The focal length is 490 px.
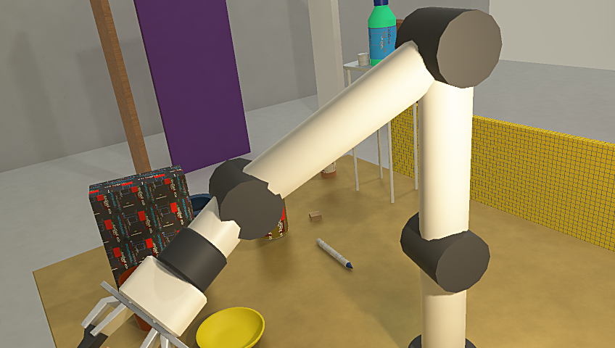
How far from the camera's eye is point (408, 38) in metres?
0.491

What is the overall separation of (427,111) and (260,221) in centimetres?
21.7

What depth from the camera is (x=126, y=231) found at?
2.829ft

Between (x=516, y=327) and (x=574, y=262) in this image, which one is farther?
(x=574, y=262)

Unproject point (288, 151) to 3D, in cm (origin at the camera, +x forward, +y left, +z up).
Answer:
(52.4, 2.1, 2.4)

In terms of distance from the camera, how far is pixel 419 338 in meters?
0.678

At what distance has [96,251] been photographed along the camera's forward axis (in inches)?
42.35

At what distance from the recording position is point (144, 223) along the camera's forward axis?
2.855 feet

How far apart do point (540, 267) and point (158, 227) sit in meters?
0.681

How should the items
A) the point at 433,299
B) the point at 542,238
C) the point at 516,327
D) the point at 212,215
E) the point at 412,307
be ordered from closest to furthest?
the point at 212,215
the point at 433,299
the point at 516,327
the point at 412,307
the point at 542,238

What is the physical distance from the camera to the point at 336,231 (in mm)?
1040

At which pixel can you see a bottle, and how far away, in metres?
[381,32], 1.009 metres

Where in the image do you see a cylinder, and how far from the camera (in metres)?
(363, 59), 1.058 metres

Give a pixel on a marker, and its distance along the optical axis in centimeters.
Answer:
(333, 253), 94.3 centimeters

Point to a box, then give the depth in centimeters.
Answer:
(140, 214), 86.2 centimeters

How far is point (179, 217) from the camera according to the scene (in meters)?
0.891

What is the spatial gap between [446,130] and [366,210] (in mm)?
627

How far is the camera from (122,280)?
793 millimetres

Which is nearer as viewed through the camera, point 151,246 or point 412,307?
point 412,307

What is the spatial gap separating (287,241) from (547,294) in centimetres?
49.3

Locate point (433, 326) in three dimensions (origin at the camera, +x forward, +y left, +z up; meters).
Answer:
(0.604, -0.156, -0.189)
